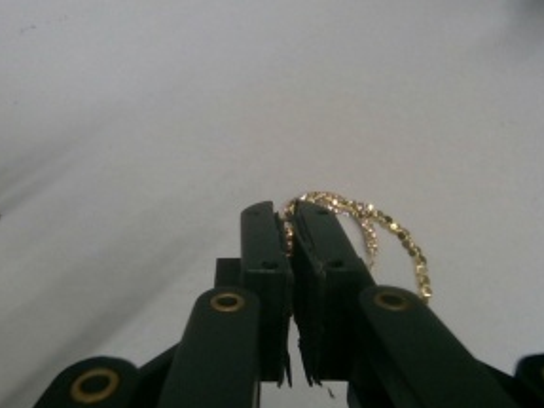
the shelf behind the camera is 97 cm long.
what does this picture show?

a black gripper with a shiny gold chain at its fingertips, against a plain pale surface.

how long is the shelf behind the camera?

97 cm

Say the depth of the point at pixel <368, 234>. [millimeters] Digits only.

187

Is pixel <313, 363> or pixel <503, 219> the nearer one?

pixel <313, 363>

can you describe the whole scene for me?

a black two-fingered gripper reaches in from the bottom of the picture, with a shiny gold chain at its fingertips. part of the chain curves out to the right of the fingers. the background is a plain, pale grey-white surface with a few soft shadows.

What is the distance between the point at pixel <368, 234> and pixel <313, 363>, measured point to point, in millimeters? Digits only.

110

